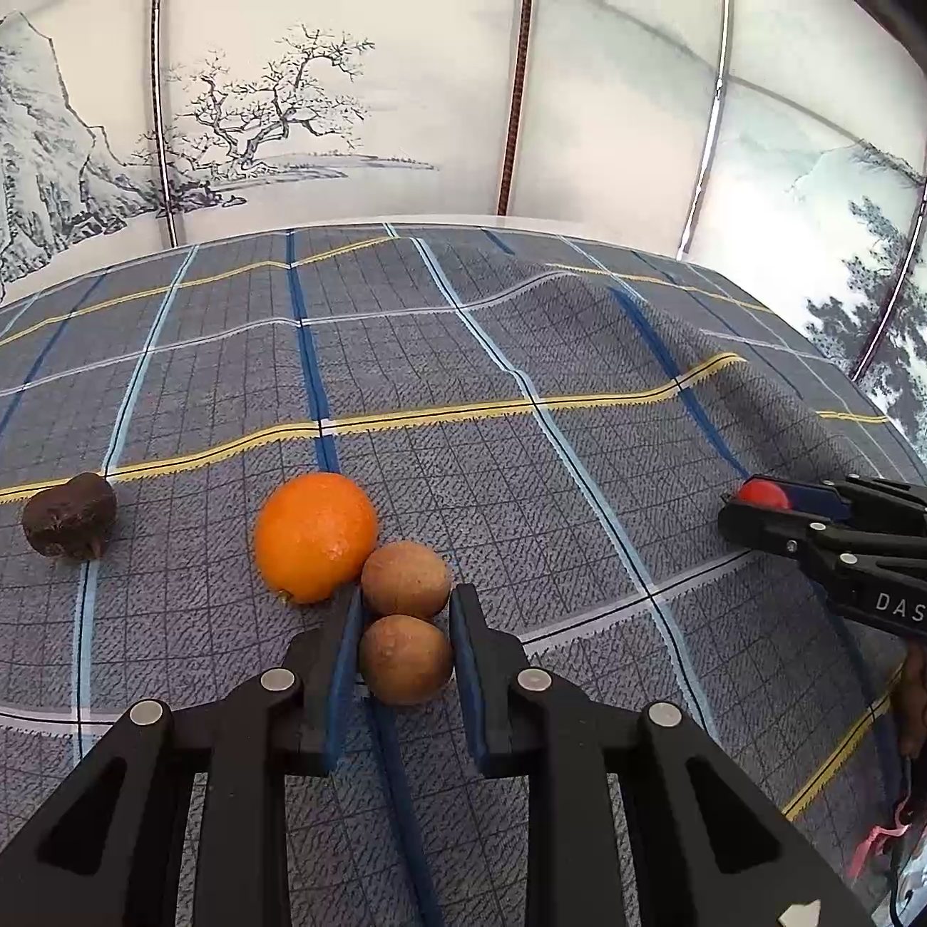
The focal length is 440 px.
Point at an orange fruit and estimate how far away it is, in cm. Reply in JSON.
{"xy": [316, 529], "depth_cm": 11.9}
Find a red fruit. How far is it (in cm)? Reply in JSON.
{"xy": [764, 493], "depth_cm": 14.6}
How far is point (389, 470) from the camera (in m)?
0.173
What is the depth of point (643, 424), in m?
0.204
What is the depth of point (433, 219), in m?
0.471
